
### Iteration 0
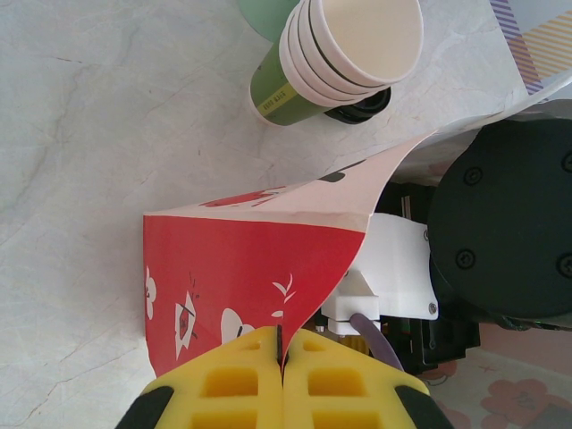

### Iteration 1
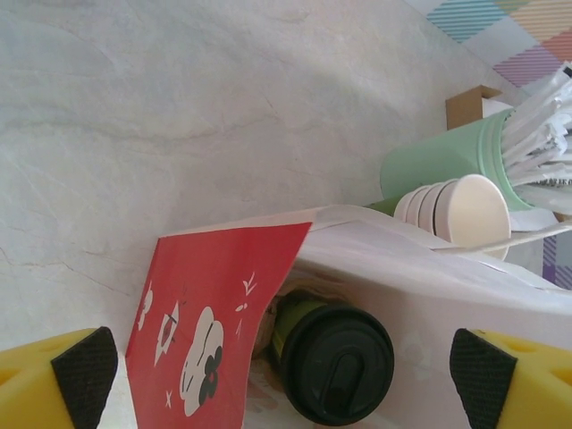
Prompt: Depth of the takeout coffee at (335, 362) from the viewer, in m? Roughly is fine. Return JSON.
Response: {"result_m": 0.25}

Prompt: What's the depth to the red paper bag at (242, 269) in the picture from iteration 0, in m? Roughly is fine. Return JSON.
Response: {"result_m": 0.12}

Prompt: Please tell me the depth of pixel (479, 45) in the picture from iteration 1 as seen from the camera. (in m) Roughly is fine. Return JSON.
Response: {"result_m": 0.58}

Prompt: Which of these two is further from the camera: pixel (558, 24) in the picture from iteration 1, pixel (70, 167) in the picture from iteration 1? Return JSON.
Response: {"result": "pixel (558, 24) in the picture from iteration 1"}

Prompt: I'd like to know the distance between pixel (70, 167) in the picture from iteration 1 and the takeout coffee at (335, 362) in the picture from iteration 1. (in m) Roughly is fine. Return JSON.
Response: {"result_m": 0.27}

